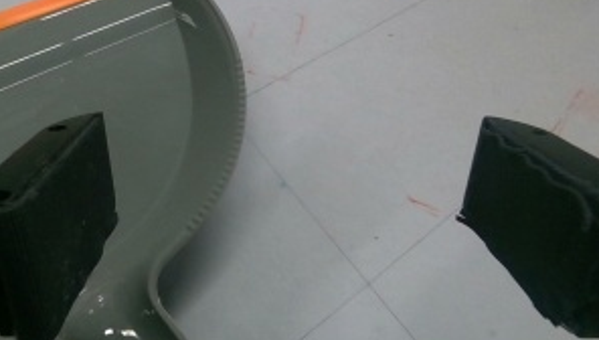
Between point (13, 183) and point (270, 276), the one that comes first in depth is point (13, 183).
The extra depth of point (343, 162) over point (55, 179) is 111 mm.
The camera sees point (286, 102) at a depth of 193 mm.
Measured from the camera, point (438, 243) is 174 mm away.
